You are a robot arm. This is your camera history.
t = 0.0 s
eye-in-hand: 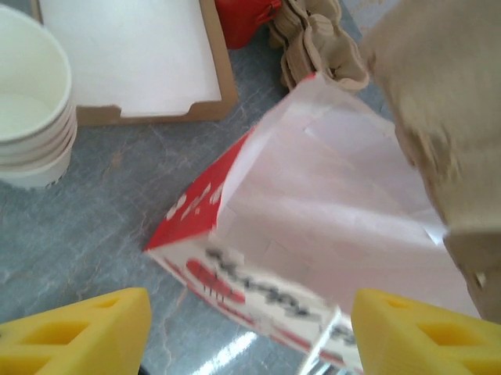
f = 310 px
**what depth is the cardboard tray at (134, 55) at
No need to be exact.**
38 cm from the camera.

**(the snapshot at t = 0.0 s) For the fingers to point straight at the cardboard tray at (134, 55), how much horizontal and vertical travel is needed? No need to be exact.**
15 cm to the left and 6 cm up.

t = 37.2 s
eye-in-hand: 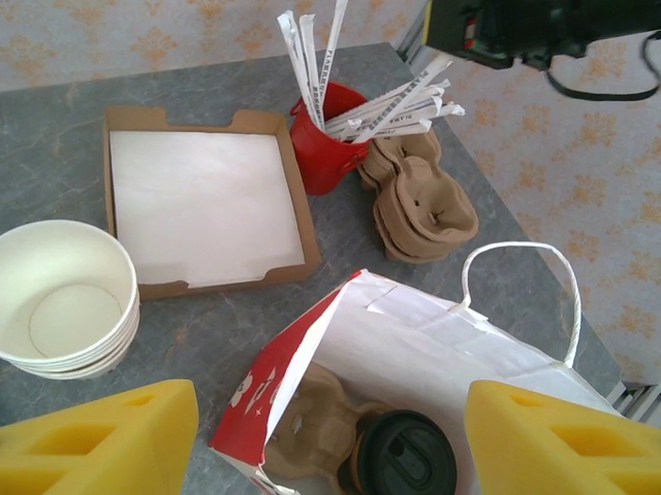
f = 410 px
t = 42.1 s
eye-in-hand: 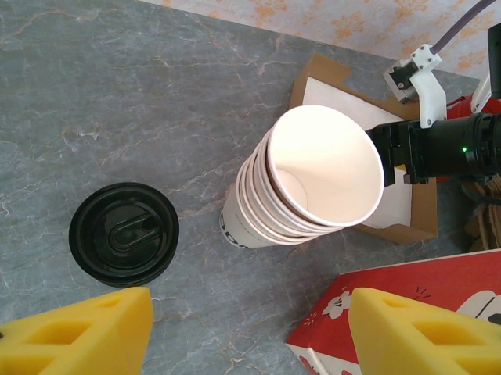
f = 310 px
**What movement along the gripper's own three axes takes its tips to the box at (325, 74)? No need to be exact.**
11 cm to the right, 3 cm up and 41 cm forward to reach the box at (325, 74).

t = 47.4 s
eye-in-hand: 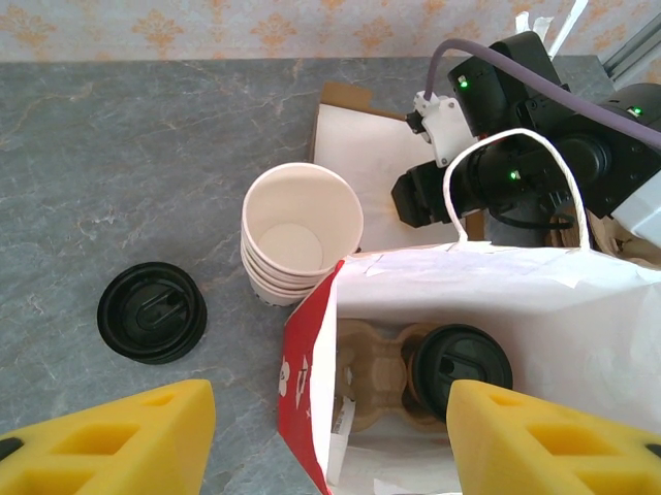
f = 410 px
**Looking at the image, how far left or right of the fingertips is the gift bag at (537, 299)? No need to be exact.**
Close to 16 cm to the right.

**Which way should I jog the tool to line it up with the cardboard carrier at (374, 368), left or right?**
It's right for the cardboard carrier at (374, 368).

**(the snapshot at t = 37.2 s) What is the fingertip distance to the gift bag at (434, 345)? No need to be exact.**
That's about 21 cm.

